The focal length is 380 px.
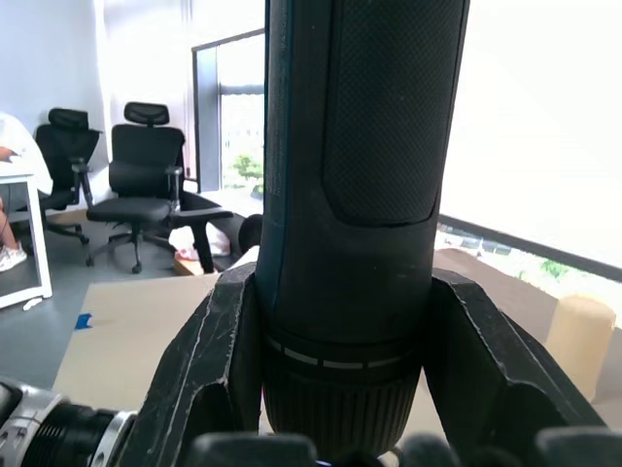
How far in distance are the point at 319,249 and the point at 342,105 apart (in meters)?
0.025

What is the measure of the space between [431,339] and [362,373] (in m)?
0.017

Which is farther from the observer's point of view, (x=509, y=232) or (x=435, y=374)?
(x=509, y=232)

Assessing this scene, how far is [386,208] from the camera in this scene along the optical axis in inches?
2.66

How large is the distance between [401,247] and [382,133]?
0.021 metres

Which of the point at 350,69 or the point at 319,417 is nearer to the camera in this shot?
the point at 350,69

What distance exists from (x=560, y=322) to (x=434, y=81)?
1.655 feet

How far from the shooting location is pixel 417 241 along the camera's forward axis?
0.237 feet

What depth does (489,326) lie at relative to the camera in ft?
0.216

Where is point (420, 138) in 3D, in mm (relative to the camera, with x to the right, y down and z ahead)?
(19, -15, 66)

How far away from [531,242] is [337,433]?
35.30 inches

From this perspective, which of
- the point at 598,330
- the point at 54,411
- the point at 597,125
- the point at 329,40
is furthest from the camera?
the point at 597,125

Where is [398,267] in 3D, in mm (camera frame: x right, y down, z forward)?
(16, 7, 72)

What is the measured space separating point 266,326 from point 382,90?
0.051 metres

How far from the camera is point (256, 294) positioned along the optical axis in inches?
3.23

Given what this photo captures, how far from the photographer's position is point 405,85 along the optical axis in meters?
0.062

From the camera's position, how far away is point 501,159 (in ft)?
2.956

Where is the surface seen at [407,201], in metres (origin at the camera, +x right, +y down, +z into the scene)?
(0.017, -0.005, 0.069)

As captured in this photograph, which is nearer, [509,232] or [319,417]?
[319,417]

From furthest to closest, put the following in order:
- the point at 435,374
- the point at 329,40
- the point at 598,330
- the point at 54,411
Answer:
1. the point at 598,330
2. the point at 54,411
3. the point at 435,374
4. the point at 329,40

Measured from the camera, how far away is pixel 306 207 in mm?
68

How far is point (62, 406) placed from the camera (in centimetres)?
26.2

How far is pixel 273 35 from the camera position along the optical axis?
65mm
